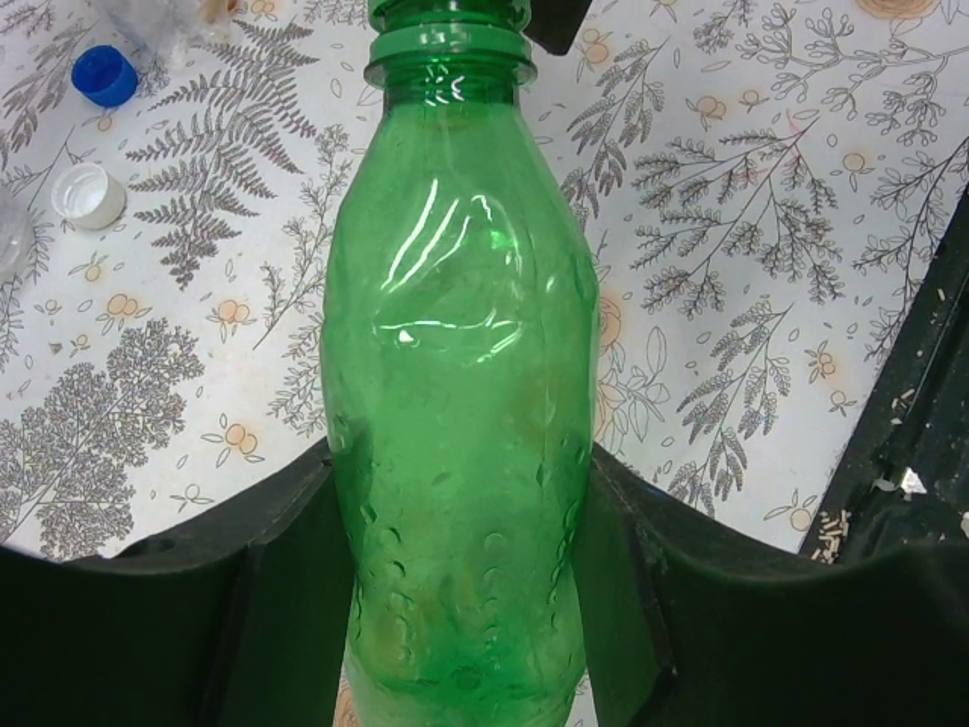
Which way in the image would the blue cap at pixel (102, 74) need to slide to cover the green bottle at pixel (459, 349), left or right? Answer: Right.
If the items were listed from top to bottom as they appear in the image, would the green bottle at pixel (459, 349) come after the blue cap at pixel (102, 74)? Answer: Yes.
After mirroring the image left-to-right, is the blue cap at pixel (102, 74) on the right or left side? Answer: Right.
